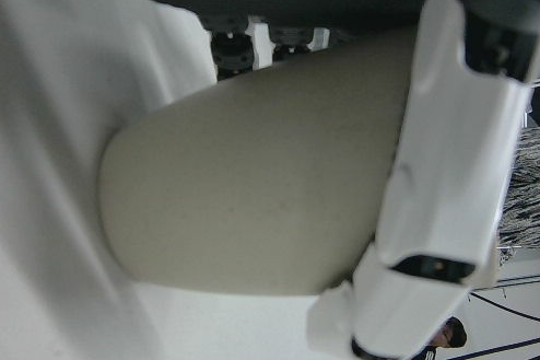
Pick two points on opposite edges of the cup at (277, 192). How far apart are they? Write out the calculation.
Physical size ~ 5.4 cm
Edge pixels: (243, 75), (308, 294)
Size in pixels = sqrt((308 - 243)**2 + (294 - 75)**2) = 228 px
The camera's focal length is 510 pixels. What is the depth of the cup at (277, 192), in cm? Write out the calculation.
Distance from the camera = focal length * physical size / size in pixels = 510 * 5.4 / 228 = 12.1 cm
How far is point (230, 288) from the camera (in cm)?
12.9
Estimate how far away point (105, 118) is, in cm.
15.9
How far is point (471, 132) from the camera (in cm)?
8.1
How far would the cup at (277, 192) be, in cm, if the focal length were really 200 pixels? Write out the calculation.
Distance from the camera = focal length * physical size / size in pixels = 200 * 5.4 / 228 = 4.7 cm
